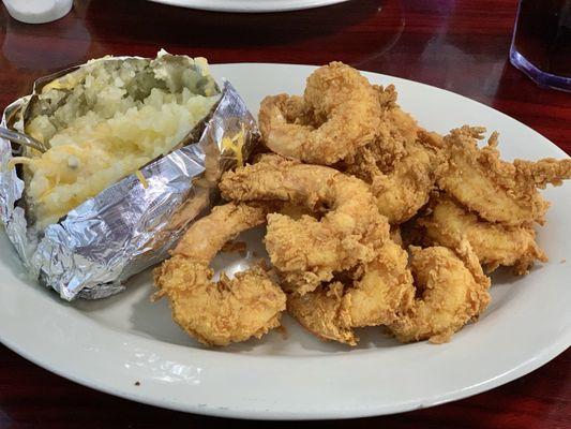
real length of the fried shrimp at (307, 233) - 7.3 cm
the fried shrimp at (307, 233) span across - 4.9 cm
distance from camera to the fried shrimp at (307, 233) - 41.6 cm
